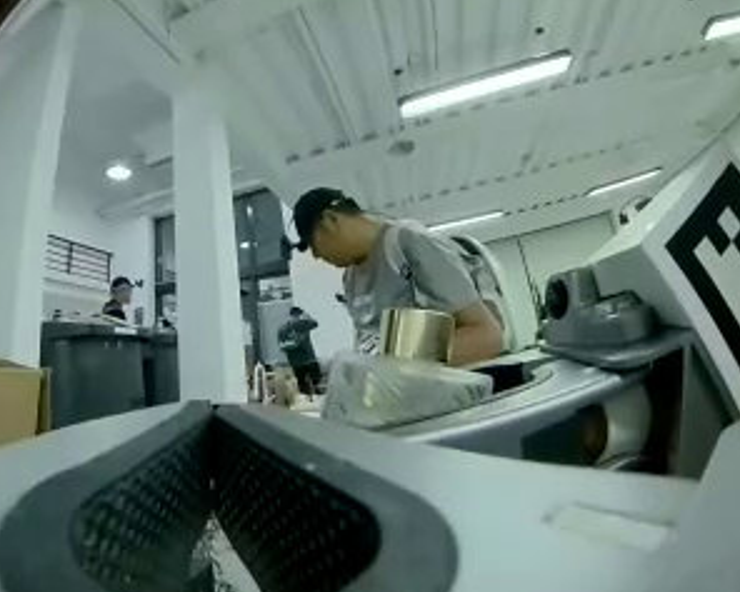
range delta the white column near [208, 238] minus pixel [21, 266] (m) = 0.86
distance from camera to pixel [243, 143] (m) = 2.39
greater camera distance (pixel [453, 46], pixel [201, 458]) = pixel [453, 46]
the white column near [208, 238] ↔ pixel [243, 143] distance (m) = 1.13
